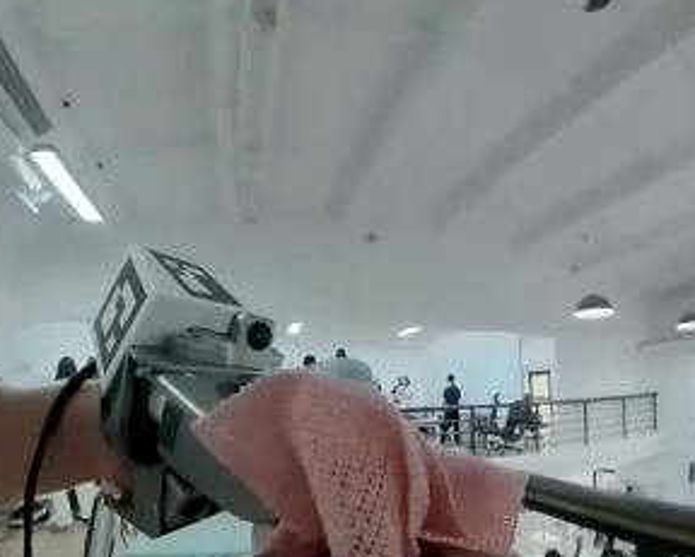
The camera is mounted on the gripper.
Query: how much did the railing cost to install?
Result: Can't tell the railing's cost from a photo.
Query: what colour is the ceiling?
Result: white or light grey
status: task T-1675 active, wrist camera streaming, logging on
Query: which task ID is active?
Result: T-1675
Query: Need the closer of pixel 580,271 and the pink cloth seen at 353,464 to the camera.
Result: pink cloth seen at 353,464
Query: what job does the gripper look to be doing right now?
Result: handling a pink cloth, maybe wiping a rail
